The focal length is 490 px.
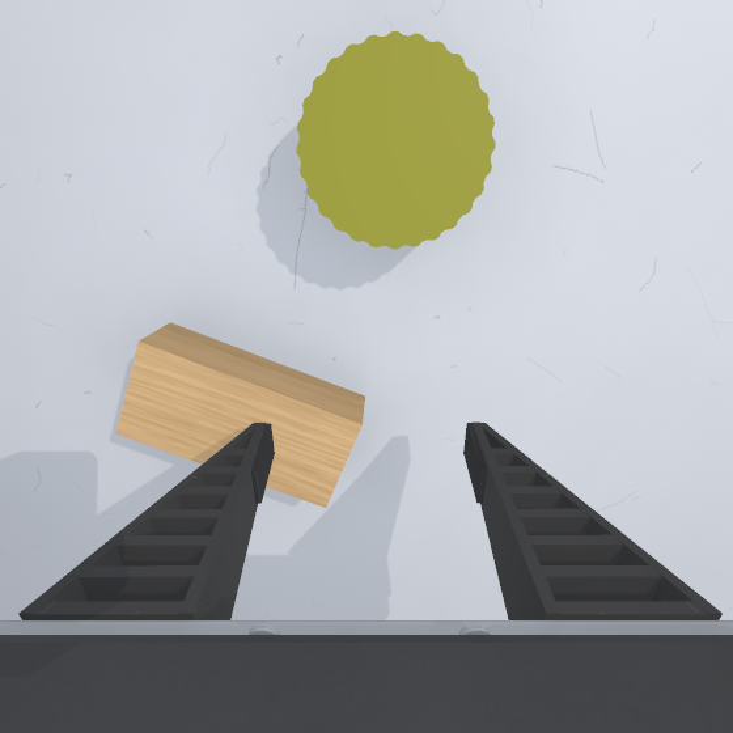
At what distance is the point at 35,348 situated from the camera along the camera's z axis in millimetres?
177

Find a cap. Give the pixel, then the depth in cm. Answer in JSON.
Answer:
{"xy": [395, 140], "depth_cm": 12.6}

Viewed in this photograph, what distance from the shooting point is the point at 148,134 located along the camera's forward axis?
0.499 feet

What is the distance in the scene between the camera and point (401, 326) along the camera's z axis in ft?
0.556

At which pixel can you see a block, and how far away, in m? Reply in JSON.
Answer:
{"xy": [231, 393], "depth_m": 0.154}

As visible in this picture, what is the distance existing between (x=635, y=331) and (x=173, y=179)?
161 mm

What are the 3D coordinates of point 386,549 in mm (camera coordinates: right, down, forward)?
(8, 75, 201)

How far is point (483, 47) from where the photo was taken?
0.463ft

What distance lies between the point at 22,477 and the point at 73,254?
9.6 centimetres

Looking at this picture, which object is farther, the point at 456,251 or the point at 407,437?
the point at 407,437

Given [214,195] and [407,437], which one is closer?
[214,195]

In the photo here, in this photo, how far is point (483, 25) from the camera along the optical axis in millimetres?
139

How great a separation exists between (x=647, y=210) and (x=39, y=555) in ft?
0.879

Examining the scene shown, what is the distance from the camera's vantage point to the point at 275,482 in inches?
6.48

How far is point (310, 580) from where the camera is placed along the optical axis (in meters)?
0.208

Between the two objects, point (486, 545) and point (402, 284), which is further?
point (486, 545)

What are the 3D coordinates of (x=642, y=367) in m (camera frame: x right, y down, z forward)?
(0.096, 0.000, 0.171)

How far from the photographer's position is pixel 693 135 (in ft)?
0.480

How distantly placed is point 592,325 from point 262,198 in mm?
118
